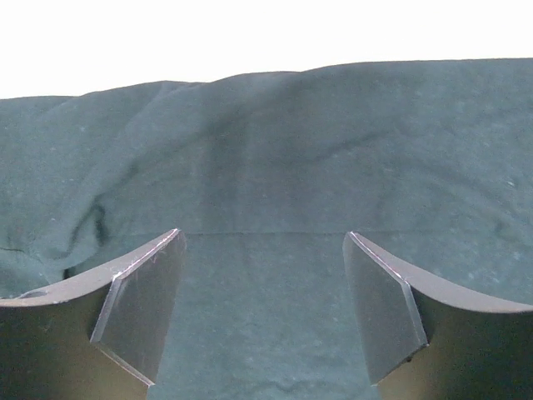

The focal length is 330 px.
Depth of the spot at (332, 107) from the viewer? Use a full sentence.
The camera depth at the spot at (332, 107) is 22.9 centimetres.
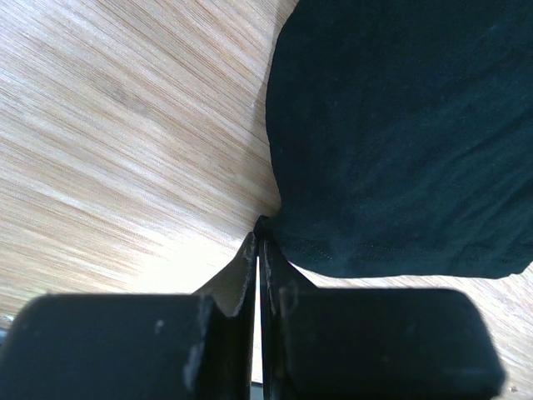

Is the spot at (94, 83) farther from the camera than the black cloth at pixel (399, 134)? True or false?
False
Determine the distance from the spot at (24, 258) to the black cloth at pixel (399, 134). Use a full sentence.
In the real scene, the spot at (24, 258) and the black cloth at pixel (399, 134) are separated by 16.7 centimetres, point to point.
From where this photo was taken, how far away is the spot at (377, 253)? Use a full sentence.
Relative to the camera, the spot at (377, 253) sits at a depth of 16.8 centimetres.
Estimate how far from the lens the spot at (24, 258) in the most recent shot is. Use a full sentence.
The spot at (24, 258) in the most recent shot is at a depth of 14.2 centimetres.
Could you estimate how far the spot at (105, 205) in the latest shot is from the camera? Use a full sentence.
Measured from the camera, the spot at (105, 205) in the latest shot is 13.1 centimetres away.
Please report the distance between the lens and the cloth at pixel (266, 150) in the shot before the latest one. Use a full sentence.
By my estimate, the cloth at pixel (266, 150) in the shot before the latest one is 23.5 centimetres from the camera.
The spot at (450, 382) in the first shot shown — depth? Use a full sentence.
By my estimate, the spot at (450, 382) in the first shot shown is 6.8 centimetres from the camera.
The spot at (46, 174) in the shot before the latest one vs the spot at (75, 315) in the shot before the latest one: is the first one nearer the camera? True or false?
False
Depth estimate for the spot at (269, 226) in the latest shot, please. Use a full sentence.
The picture puts the spot at (269, 226) in the latest shot at a depth of 14.4 centimetres.
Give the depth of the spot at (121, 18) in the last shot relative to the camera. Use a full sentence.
The distance from the camera to the spot at (121, 18) in the last shot is 9.3 centimetres.
